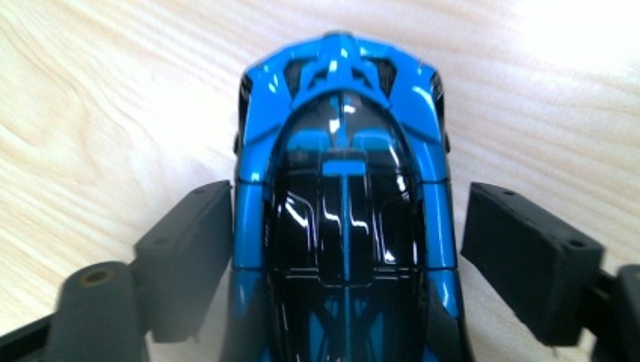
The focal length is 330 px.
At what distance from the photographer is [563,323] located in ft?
0.21

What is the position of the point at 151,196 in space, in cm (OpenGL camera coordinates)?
(-6.3, -0.6, -12.3)

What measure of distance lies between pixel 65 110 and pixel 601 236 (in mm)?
210

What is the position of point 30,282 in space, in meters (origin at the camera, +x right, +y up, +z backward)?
(-0.102, -0.036, -0.115)

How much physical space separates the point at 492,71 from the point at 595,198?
6.0 centimetres

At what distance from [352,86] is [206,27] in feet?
0.31

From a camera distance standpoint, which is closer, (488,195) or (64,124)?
(488,195)

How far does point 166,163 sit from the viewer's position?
12.7cm

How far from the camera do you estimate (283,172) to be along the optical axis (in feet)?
0.27

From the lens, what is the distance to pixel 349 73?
0.287 ft

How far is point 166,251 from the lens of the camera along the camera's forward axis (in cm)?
6.2

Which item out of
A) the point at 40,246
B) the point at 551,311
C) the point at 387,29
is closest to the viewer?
the point at 551,311

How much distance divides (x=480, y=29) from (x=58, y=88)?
0.18 meters

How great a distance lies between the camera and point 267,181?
0.268ft

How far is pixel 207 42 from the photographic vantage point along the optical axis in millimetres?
144

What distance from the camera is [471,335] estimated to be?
10.4cm

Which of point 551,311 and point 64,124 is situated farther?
point 64,124

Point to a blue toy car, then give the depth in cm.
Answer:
(343, 196), 7.7 cm
